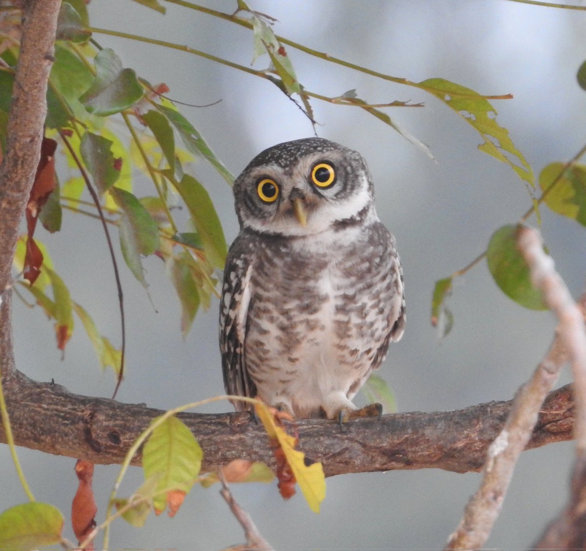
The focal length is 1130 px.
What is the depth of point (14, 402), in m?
0.649
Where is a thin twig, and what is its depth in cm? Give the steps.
Pixel: (113, 260)
Opposite edges: (64, 134), (115, 396)
Span in the image = √((115 - 64)² + (396 - 134)²) = 267 px
Real span ≈ 15.0 cm
Distance = focal length × real span / span in the image = 1130 × 15.0 / 267 = 63.5 cm
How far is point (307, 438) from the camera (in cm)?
64.4
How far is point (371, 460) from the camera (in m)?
0.644
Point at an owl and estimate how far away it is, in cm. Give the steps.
Pixel: (308, 283)
Opposite edges: (302, 416), (313, 137)
Span in the image = √((313 - 302)² + (416 - 137)²) = 279 px
Real span ≈ 18.6 cm
Distance = focal length × real span / span in the image = 1130 × 18.6 / 279 = 75.3 cm
